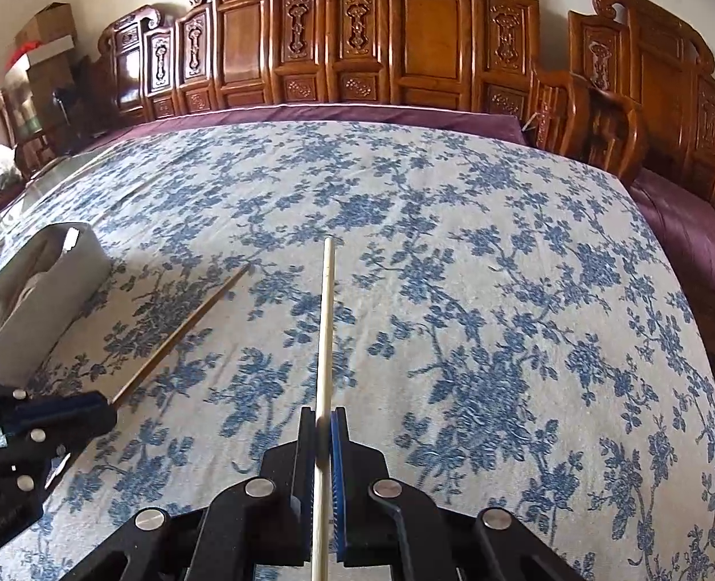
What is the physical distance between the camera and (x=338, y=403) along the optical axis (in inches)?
7.28

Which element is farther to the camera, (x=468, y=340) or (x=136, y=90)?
(x=136, y=90)

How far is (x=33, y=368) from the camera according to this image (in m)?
0.193

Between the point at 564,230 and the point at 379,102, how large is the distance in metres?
0.969

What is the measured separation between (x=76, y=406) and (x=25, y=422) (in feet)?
0.098

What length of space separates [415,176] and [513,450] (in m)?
0.306

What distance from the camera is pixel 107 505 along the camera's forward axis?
132mm

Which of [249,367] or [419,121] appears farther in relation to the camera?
[419,121]

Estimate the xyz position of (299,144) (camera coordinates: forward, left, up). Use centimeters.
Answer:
(47.3, 7.9, 21.2)

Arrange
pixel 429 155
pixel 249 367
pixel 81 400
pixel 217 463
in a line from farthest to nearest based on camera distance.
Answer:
pixel 429 155 → pixel 249 367 → pixel 217 463 → pixel 81 400

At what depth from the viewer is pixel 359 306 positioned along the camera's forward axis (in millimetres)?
238

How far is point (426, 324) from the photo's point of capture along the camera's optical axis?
0.224 metres

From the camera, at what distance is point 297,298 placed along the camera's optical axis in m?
0.245

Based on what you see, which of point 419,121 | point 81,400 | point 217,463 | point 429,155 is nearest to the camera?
point 81,400

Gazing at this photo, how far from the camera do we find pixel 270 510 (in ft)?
0.211

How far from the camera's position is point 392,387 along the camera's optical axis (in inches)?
7.54

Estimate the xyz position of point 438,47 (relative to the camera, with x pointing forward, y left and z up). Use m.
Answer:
(0.912, -0.279, 0.788)

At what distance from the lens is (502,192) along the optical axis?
0.360 metres

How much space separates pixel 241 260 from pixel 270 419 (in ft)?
0.488

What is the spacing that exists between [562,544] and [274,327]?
21.7 centimetres

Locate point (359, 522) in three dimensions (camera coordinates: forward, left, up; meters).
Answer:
(0.062, -0.002, -0.048)

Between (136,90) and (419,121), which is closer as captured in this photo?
(419,121)

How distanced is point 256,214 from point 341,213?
8.4 centimetres
